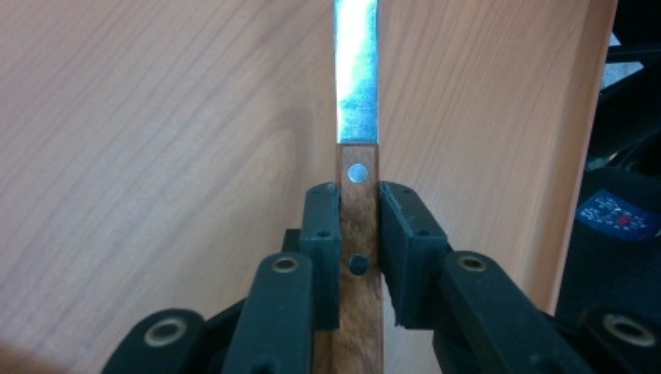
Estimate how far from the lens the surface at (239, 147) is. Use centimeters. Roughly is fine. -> About 13 cm.
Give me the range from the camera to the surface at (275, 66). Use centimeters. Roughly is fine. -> Roughly 14 cm.
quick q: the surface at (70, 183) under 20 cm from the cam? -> Yes.
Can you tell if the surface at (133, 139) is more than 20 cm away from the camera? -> No.
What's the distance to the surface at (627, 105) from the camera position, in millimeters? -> Approximately 362 mm.
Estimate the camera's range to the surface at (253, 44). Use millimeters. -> About 142 mm from the camera.
